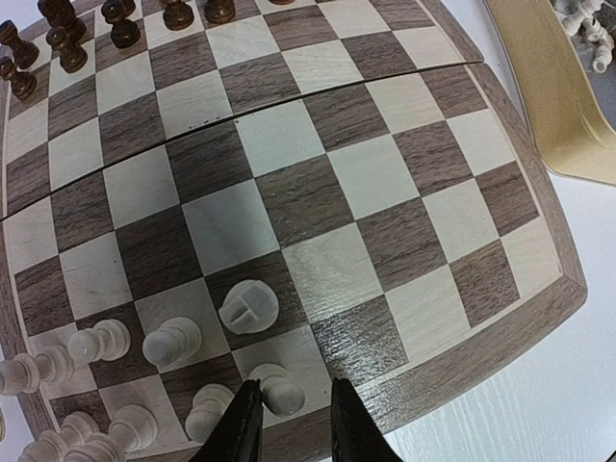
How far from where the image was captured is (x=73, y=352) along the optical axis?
8.4 centimetres

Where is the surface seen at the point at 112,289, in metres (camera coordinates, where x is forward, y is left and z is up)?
(0.114, 0.074, -0.025)

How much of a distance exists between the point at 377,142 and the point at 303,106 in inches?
1.39

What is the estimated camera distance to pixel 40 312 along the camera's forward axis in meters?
0.110

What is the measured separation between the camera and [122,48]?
13.8 cm

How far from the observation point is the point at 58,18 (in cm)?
11.9

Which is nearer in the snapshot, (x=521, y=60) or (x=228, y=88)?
(x=228, y=88)

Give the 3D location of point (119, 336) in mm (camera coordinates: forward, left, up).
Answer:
(105, 67, -41)

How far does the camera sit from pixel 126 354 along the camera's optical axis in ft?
0.360

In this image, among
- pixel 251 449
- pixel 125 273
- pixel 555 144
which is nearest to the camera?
pixel 251 449

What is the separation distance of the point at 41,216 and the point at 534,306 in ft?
0.759

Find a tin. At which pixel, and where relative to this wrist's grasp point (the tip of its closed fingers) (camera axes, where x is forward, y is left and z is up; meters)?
(563, 115), offset (0.045, -0.151, 0.115)

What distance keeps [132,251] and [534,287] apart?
0.177 m

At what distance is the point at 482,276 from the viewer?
12.4cm

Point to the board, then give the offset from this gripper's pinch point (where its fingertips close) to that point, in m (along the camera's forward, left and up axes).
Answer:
(356,173), offset (0.036, -0.023, 0.074)

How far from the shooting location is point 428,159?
0.436ft

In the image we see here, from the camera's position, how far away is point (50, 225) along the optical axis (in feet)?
0.385

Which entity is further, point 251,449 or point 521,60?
point 521,60

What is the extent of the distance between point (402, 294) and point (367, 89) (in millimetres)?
90
